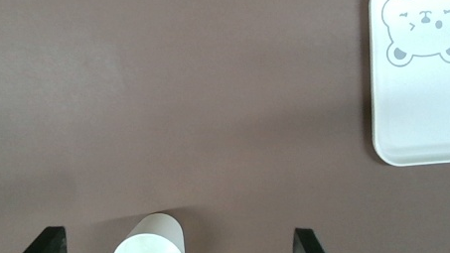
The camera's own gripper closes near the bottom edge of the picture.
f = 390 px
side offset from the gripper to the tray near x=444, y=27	right 29.1 cm
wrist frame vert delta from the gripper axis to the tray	up 12.6 cm
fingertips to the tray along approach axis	29.4 cm
